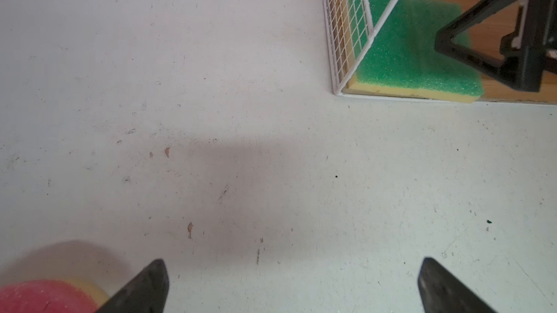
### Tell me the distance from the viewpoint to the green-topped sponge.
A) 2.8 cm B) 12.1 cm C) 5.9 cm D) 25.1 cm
D

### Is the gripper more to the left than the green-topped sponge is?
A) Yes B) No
A

